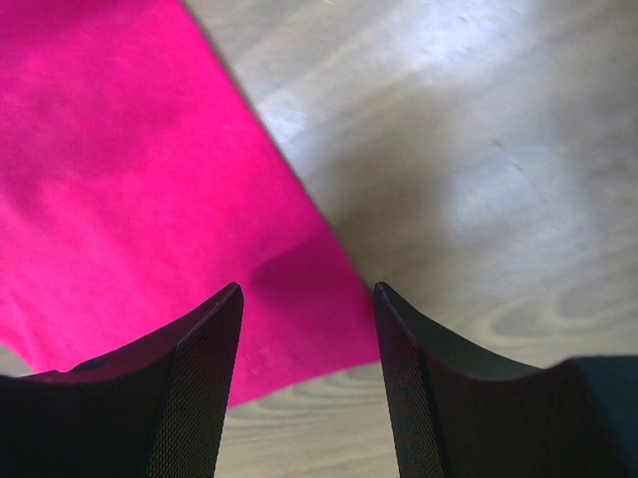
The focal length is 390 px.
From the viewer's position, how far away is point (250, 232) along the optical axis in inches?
6.04

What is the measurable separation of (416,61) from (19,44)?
0.478 ft

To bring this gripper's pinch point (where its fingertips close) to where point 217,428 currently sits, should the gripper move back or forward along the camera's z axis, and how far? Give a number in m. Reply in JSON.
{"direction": "back", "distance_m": 0.034}

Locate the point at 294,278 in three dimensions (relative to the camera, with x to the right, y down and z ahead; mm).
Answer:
(-11, 15, 157)

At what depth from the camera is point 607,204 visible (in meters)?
0.13

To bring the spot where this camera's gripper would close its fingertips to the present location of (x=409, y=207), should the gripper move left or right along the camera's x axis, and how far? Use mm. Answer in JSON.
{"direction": "right", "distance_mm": 37}

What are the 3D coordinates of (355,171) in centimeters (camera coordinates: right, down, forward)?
(1.2, -2.5, 13.9)

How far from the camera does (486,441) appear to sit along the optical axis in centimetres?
5.5

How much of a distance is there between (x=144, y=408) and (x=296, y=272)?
9.1 cm

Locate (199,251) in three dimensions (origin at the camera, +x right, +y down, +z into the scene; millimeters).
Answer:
(-50, 4, 160)

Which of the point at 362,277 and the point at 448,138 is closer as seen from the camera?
the point at 448,138

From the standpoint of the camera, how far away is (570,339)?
0.14m

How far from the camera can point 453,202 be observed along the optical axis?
0.14m

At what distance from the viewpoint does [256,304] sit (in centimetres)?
16.4

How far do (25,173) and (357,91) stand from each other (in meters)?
0.14

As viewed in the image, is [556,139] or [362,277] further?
[362,277]

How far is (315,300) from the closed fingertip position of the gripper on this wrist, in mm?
11

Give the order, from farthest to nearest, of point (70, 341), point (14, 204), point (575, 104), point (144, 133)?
1. point (70, 341)
2. point (14, 204)
3. point (144, 133)
4. point (575, 104)

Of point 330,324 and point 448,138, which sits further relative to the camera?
point 330,324

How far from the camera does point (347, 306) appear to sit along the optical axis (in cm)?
15.6

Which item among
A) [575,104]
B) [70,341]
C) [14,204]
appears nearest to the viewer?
[575,104]

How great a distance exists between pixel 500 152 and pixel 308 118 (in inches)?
2.58

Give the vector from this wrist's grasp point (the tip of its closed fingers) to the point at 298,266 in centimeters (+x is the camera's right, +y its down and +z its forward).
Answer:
(-0.3, -1.0, 0.6)

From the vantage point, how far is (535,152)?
0.13m

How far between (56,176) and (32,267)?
4.8 centimetres

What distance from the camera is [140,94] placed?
0.14m
